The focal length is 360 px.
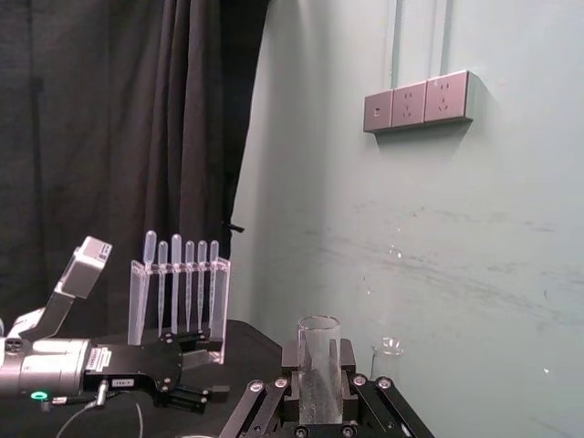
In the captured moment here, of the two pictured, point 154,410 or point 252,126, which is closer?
point 154,410

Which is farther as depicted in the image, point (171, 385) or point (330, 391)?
point (171, 385)

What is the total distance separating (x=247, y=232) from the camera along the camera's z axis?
4.811 feet

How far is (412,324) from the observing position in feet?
2.71

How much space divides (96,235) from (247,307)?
620 mm

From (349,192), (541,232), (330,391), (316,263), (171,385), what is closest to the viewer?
(330,391)

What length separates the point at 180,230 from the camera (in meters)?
1.01

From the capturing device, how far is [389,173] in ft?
2.90

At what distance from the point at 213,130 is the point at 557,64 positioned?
2.637 feet

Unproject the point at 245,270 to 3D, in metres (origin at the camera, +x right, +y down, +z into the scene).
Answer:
(-0.204, 0.188, 1.479)

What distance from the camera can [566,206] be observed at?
58.7cm

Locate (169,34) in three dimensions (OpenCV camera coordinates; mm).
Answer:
(-377, -569, 1063)

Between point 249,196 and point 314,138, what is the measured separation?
0.45 m

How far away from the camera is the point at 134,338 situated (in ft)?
1.90

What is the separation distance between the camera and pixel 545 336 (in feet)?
2.00

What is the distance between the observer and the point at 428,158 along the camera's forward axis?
796 mm

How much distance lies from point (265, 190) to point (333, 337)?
1.23 m

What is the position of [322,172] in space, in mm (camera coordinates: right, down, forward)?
(82, -160, 1090)

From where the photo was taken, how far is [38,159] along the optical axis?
108.0 cm

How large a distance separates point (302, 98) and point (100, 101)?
0.64 metres

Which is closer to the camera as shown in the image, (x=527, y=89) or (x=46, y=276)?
(x=527, y=89)

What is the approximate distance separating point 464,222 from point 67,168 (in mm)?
1142

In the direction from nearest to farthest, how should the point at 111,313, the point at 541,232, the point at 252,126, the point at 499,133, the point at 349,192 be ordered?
the point at 541,232 < the point at 499,133 < the point at 349,192 < the point at 111,313 < the point at 252,126
